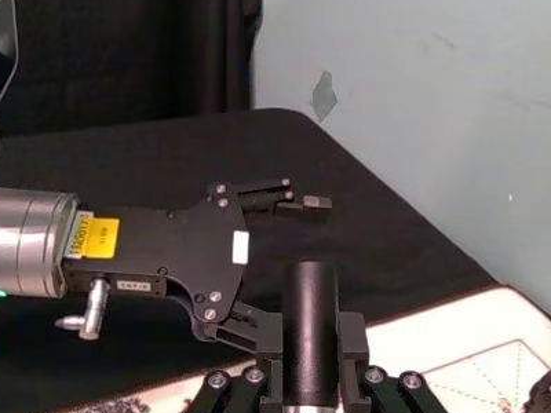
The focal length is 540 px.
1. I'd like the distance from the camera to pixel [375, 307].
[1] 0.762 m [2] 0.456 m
2
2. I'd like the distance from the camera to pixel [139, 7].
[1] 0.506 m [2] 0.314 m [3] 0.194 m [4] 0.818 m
4
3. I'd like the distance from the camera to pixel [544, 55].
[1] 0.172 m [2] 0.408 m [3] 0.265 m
2
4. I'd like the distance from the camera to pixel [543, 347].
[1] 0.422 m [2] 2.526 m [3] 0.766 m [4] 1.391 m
1
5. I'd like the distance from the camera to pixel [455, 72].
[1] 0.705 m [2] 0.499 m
2
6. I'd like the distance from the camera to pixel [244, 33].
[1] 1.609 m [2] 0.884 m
2
